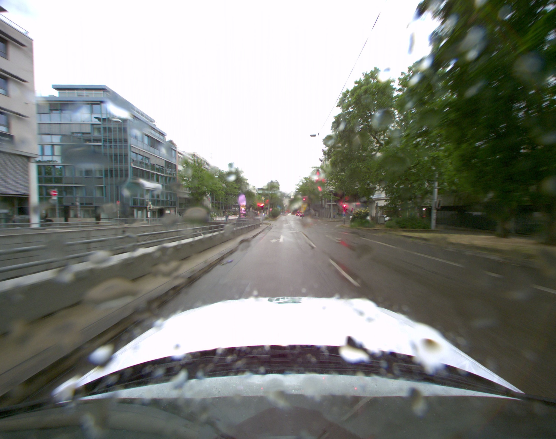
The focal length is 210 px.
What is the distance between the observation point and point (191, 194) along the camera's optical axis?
49133mm

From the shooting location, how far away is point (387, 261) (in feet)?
23.5

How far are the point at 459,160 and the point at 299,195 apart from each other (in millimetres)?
51816

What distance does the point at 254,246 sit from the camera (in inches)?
423

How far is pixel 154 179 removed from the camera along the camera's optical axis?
124 ft

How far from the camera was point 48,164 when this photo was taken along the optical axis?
3154 centimetres

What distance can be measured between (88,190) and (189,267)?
4161cm

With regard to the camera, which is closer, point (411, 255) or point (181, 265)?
point (181, 265)

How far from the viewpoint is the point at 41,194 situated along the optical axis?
2111cm

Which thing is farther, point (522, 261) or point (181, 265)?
point (522, 261)

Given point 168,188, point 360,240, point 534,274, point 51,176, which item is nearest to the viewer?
point 534,274

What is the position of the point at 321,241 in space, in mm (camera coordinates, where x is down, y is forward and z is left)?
(1412, 13058, -2471)

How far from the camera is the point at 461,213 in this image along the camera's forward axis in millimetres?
26479

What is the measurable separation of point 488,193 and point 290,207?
165 feet

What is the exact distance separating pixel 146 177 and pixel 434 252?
41194 millimetres

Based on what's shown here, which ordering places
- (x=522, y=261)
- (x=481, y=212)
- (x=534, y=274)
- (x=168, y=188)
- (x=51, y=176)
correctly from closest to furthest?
(x=534, y=274)
(x=522, y=261)
(x=481, y=212)
(x=51, y=176)
(x=168, y=188)

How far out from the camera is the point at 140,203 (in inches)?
1349

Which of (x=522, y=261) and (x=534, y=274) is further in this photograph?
(x=522, y=261)

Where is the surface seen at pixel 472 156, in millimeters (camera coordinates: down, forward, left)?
(-3038, 10289, -9442)

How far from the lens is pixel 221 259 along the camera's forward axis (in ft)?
24.1

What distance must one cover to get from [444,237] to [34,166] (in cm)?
3320

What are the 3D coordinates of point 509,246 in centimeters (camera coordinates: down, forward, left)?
(107, 811, -890)

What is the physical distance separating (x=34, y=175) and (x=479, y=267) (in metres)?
32.1
